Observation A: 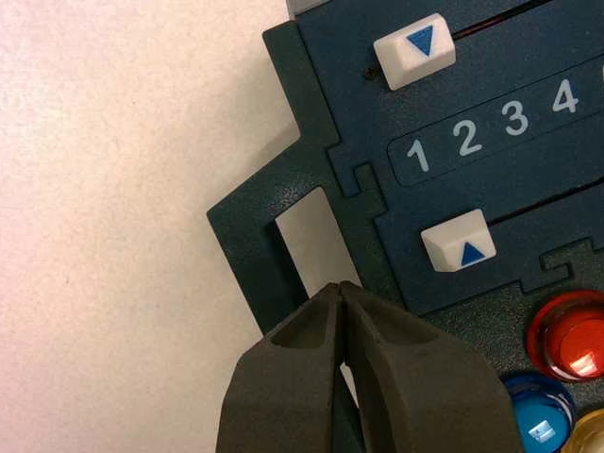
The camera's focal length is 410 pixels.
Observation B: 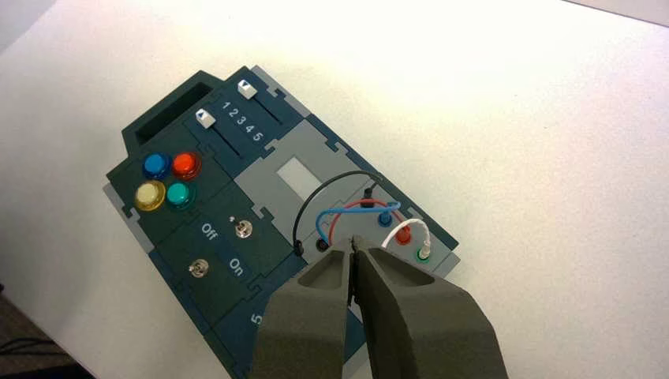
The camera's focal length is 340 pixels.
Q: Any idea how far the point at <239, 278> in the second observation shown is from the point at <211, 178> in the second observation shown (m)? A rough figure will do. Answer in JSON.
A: {"estimate_m": 0.11}
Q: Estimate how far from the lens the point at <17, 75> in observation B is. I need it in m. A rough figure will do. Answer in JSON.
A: {"estimate_m": 0.55}
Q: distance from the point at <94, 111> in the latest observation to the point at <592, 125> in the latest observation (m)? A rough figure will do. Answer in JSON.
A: {"estimate_m": 0.69}
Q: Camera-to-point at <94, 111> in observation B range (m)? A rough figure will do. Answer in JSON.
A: {"estimate_m": 0.51}
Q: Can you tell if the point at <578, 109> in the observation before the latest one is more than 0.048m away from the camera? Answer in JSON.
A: {"estimate": true}
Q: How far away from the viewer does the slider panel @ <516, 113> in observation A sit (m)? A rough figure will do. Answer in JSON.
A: {"estimate_m": 0.11}
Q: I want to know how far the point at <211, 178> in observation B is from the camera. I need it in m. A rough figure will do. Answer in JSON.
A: {"estimate_m": 0.35}
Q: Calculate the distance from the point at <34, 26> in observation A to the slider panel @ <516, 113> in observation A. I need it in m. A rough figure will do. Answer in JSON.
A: {"estimate_m": 0.20}
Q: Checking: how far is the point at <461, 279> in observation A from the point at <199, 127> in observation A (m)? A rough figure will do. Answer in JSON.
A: {"estimate_m": 0.14}
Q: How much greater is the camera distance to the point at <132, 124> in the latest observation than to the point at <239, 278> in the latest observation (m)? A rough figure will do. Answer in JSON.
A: {"estimate_m": 0.08}
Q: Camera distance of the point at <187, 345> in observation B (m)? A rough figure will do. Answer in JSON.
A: {"estimate_m": 0.37}
